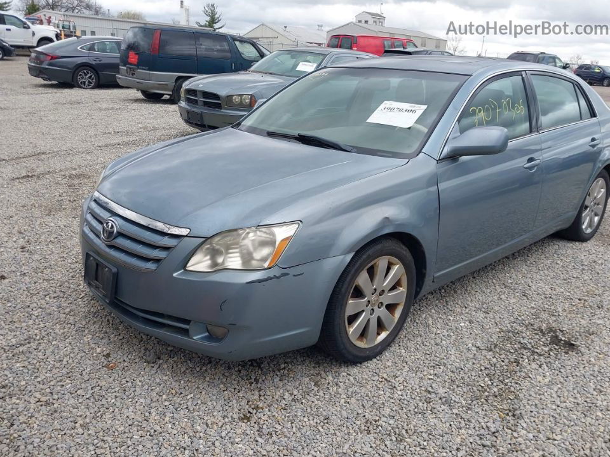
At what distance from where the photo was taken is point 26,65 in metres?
22.7

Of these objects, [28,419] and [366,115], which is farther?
[366,115]

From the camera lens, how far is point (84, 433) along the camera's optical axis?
2425mm

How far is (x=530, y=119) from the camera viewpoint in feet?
13.4

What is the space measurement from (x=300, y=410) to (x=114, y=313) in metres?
1.10

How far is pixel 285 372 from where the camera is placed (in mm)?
2953

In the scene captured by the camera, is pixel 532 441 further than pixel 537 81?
No

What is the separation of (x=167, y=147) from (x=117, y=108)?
9221 mm

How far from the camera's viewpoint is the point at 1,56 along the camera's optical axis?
2455cm

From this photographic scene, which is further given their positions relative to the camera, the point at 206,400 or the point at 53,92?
the point at 53,92

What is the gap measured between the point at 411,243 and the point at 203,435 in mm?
1528

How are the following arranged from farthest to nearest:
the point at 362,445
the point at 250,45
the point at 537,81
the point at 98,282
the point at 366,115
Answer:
the point at 250,45 → the point at 537,81 → the point at 366,115 → the point at 98,282 → the point at 362,445

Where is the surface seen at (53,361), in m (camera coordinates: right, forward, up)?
(-1.34, 2.93, -0.71)

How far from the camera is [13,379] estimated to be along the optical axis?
2765 millimetres

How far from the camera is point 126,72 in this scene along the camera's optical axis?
1303 cm

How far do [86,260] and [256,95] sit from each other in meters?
5.52

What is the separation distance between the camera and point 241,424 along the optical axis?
2549 millimetres

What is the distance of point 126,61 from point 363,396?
1206 cm

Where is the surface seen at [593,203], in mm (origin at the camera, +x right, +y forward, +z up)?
(2633, 5050, 232)

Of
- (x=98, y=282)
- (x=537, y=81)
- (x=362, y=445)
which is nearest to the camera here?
(x=362, y=445)

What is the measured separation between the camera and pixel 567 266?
4.60m

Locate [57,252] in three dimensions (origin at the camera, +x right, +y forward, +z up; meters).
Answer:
(-1.96, 4.39, -0.19)

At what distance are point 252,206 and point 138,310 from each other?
80 centimetres
